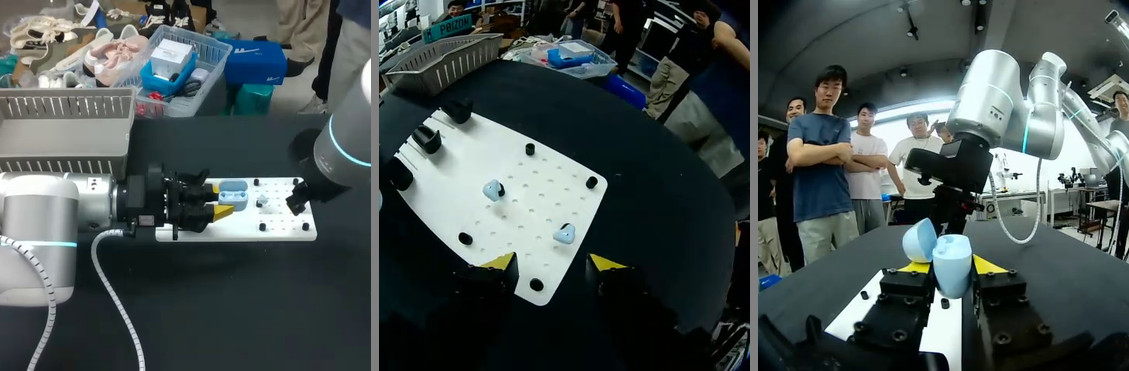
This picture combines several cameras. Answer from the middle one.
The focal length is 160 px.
### What's the extra depth of the spot at [591, 89] beyond the spot at [569, 127]?
7.0 cm

### What's the extra depth of the spot at [680, 126] beyond the pegboard at [535, 166]?
35.5 cm

### What's the extra depth of the spot at [543, 74] beyond the spot at [560, 202]?
12.9 cm

### Estimate the distance from the camera to the spot at [470, 87].
24.7 cm

### From the camera's point of view, is the spot at [592, 130] more than 16 cm away? (Y/N)
Y

### What is the true 3D distance from the pegboard at [535, 166] to the spot at [680, 126]?
68.7 cm

